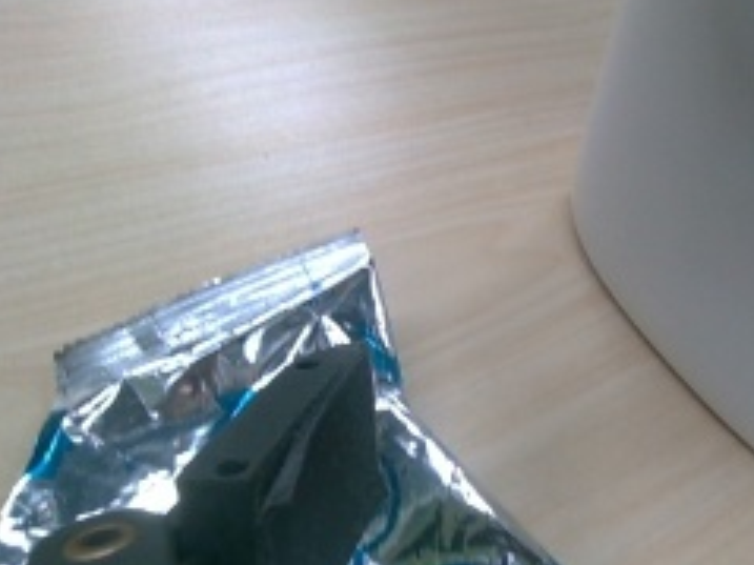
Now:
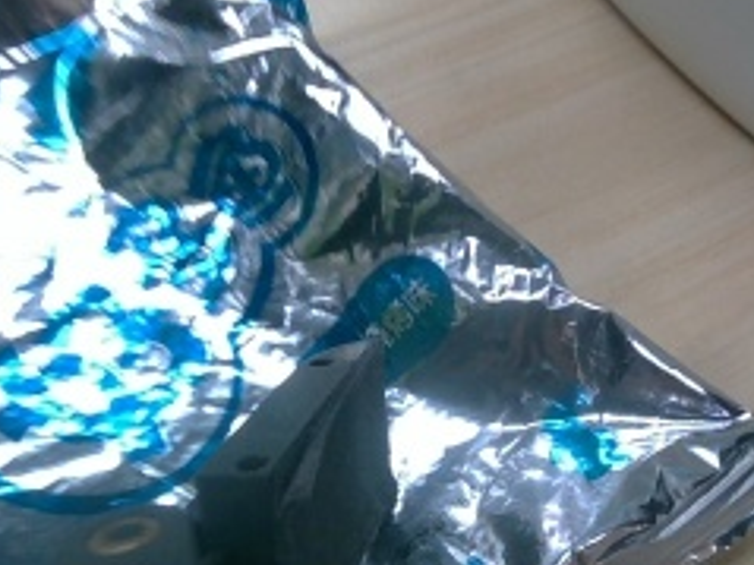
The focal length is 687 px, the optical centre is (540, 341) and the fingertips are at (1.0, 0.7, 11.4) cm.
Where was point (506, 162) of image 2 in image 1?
[535, 456]
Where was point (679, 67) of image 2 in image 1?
[672, 366]
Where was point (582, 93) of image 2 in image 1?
[594, 389]
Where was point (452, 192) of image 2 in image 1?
[495, 520]
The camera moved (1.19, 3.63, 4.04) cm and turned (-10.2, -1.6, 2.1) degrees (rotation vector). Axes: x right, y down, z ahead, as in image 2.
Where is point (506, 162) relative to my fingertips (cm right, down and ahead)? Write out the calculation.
In image 1: (535, 456)
Lens distortion: small
With the camera's turn undone = (535, 456) rotated by (10.2, 1.6, -2.1) degrees = (556, 332)
Parallax in y = 332 - 162 = 170 px
Pixels from centre = 332 - 341 = -9 px
Depth = (focal length · move down - pixels from centre · move ahead) / parallax = (687 · 3.63 - (-9) · 4.04) / 170 = (2493.81 - (-36.36)) / 170 = 2530.17 / 170 = 14.9 cm
Right of the camera = (x - centre x) · depth / focal length = (506 - 540) · 14.9 / 687 = -0.7 cm
Down from the camera = (y - centre y) · depth / focal length = (162 - 341) · 14.9 / 687 = -3.9 cm
Offset = (right, down, depth) - fingertips = (-0.7, -3.9, 14.9) - (1.0, 0.7, 11.4) = (-1.7, -4.6, 3.5) cm
Would the fingertips close on that exact spot? no
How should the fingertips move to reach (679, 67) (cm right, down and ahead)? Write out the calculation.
In image 1: (672, 366)
Lens distortion: small
With the camera's turn undone = (672, 366) rotated by (10.2, 1.6, -2.1) degrees = (692, 238)
Parallax in y = 238 - 67 = 171 px
Pixels from centre = 238 - 341 = -103 px
Depth = (focal length · move down - pixels from centre · move ahead) / parallax = (687 · 3.63 - (-103) · 4.04) / 171 = (2493.81 - (-416.12)) / 171 = 2909.93 / 171 = 17.0 cm
Right of the camera = (x - centre x) · depth / focal length = (679 - 540) · 17.0 / 687 = 3.4 cm
Down from the camera = (y - centre y) · depth / focal length = (67 - 341) · 17.0 / 687 = -6.8 cm
Offset = (right, down, depth) - fingertips = (3.4, -6.8, 17.0) - (1.0, 0.7, 11.4) = (2.4, -7.5, 5.6) cm
Would the fingertips close on that exact spot? no
